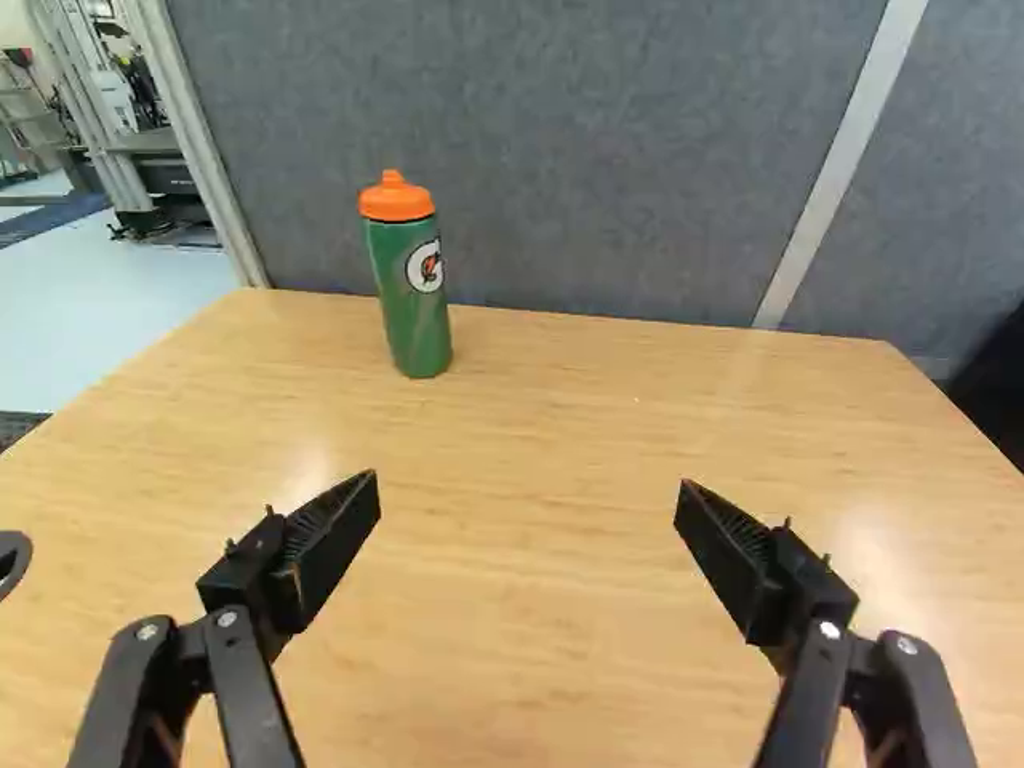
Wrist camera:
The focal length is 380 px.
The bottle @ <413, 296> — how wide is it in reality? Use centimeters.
About 7.3 centimeters.

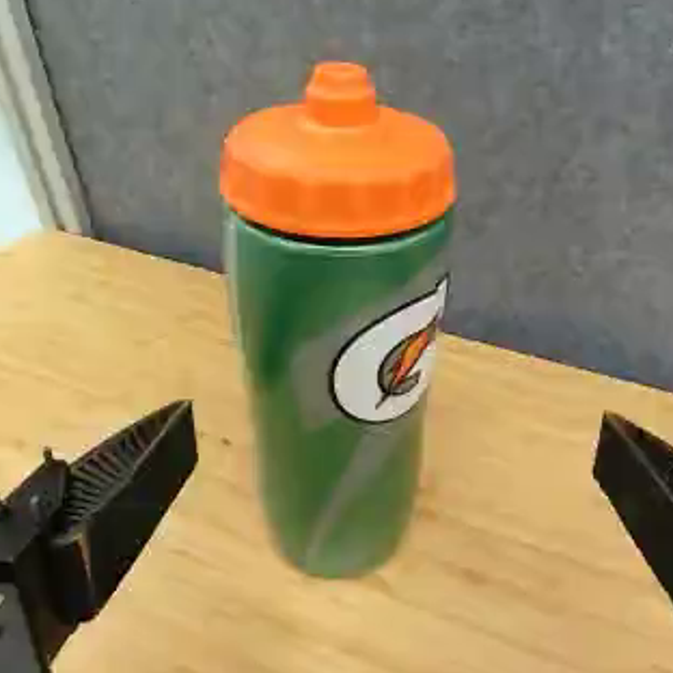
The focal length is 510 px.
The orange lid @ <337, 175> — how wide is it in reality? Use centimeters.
About 6.5 centimeters.

